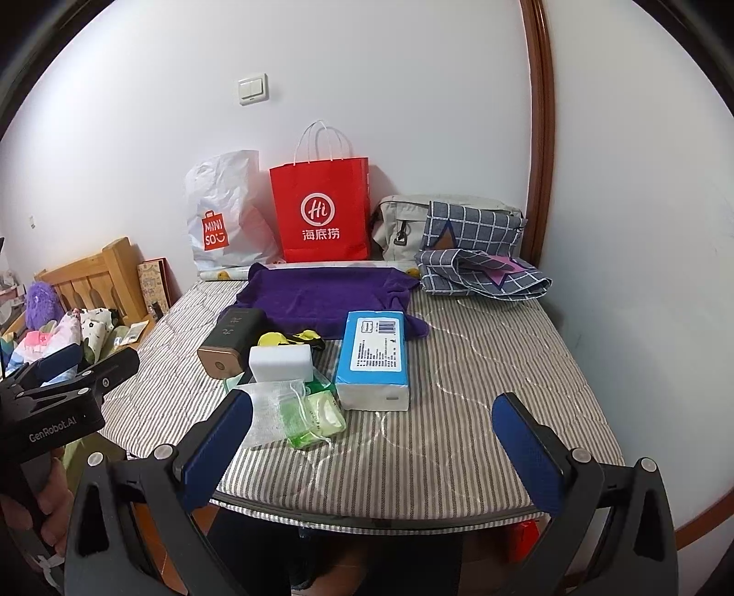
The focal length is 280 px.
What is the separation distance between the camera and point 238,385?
0.352 metres

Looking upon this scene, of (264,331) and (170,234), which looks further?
(170,234)

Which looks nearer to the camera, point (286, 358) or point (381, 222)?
point (286, 358)

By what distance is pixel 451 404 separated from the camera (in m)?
0.366

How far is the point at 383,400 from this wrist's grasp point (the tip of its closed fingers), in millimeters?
228

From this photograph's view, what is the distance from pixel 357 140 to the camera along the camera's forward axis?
0.653 m

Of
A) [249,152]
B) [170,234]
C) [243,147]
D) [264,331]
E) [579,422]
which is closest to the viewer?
[579,422]

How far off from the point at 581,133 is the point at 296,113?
2.391ft

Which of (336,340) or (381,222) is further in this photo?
(381,222)

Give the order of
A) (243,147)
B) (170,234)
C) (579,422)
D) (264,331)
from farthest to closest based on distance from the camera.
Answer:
(170,234)
(243,147)
(264,331)
(579,422)

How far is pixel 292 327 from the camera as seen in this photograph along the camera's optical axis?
18.98 inches

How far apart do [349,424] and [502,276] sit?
43.1 cm

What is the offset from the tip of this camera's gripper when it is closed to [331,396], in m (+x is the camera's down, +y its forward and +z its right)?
(0.070, 0.210, -0.053)

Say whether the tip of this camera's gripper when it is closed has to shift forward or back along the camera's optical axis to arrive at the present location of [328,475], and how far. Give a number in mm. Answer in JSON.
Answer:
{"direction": "forward", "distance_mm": 157}

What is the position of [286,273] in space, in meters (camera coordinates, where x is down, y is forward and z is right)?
(-0.091, 0.647, -0.205)

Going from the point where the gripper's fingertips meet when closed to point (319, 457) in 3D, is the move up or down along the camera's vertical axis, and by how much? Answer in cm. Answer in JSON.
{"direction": "down", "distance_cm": 14.1}

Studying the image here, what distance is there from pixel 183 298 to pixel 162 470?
73.6 centimetres

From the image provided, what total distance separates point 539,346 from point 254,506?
520 millimetres

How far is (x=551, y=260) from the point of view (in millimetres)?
680

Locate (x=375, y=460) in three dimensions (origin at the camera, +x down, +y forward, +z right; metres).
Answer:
(0.178, 0.303, 0.002)

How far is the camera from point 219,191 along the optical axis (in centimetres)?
58.7

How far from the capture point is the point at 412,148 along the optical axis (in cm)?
66.0

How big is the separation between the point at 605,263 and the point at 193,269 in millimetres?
1225

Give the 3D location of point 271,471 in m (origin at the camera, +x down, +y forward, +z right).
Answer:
(0.192, 0.285, -0.122)

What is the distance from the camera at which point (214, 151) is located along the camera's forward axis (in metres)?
0.652

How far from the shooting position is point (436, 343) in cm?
47.3

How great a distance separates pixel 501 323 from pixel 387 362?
0.288 meters
